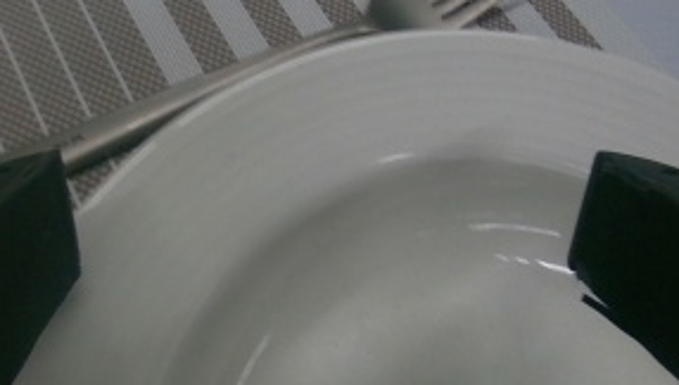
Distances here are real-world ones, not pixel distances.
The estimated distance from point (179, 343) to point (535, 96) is 100 mm.
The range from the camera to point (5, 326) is 64 mm.
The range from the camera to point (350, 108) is 117 mm.
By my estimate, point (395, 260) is 133 mm from the camera.
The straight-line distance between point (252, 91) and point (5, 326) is 66 mm.
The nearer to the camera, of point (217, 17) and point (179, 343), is point (179, 343).
